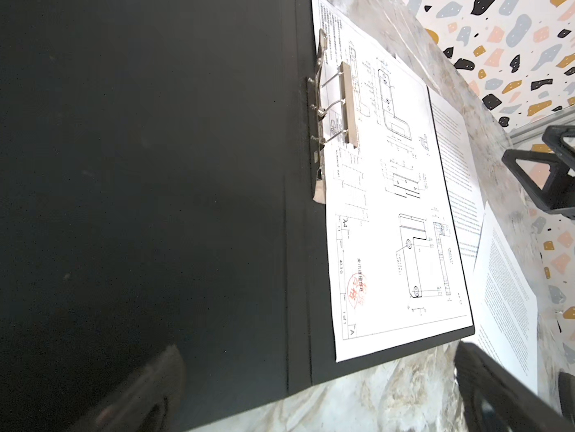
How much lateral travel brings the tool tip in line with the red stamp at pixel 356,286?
0.028 m to the right
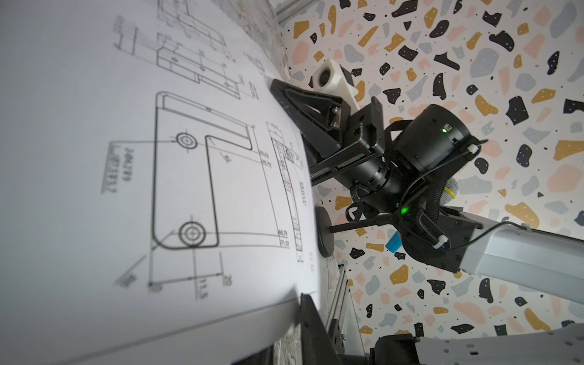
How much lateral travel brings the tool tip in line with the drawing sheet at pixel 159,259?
0.034 m to the left
